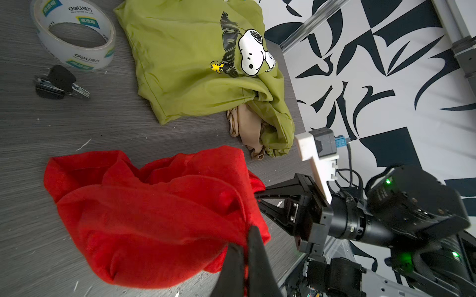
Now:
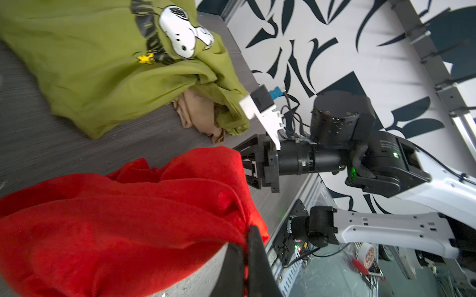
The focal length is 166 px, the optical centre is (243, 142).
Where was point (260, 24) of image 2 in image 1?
[316, 60]
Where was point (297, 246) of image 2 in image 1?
[309, 294]
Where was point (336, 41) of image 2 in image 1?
[393, 94]
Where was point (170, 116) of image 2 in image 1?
[222, 122]
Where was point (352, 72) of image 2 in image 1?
[405, 128]
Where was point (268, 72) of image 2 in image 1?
[312, 105]
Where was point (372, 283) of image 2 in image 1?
out of view
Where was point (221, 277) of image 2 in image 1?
on the gripper
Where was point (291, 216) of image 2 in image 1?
[309, 258]
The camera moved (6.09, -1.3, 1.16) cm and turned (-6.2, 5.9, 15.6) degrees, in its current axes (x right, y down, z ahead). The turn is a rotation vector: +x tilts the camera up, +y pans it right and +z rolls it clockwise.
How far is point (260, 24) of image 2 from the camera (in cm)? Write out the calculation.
Match in image 1: (316, 60)
Lens distortion: small, but non-square pixels can throw off triangulation
Depth by eye ≈ 67.1 cm
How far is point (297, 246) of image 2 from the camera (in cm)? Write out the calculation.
Match in image 1: (309, 294)
Lens distortion: small, but non-square pixels can throw off triangulation
Depth by eye ≈ 49.7 cm
